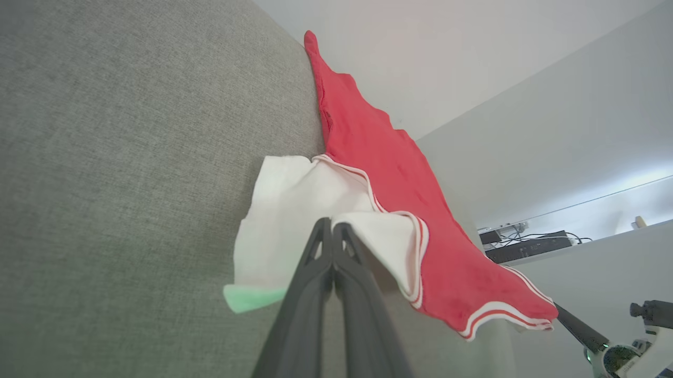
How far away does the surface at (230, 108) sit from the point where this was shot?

It's roughly 7.9 inches from the lens.

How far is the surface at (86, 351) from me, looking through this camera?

4.0 inches.

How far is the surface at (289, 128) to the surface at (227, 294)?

5.8 inches

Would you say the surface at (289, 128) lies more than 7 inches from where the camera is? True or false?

True.

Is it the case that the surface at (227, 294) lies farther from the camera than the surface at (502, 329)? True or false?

False.

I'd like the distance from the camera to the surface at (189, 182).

It's about 6.1 inches away.

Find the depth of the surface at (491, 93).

About 26.8 inches.

